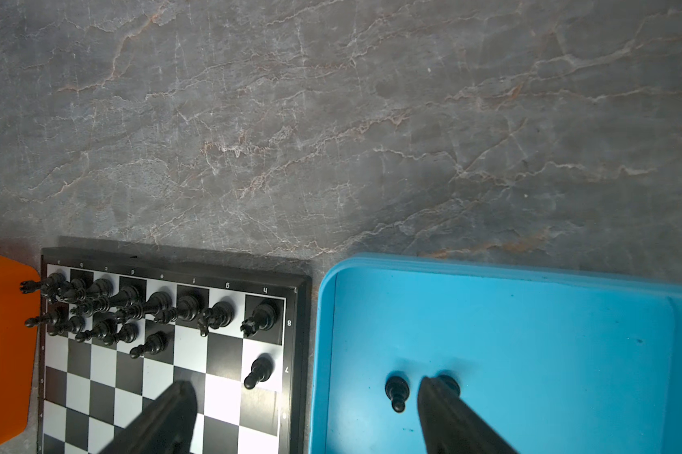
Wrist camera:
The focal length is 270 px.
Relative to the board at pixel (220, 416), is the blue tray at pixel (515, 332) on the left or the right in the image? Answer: Right.
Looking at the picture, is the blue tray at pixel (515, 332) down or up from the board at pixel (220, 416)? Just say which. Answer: Up.
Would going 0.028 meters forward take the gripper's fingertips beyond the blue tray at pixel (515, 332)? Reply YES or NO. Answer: NO.
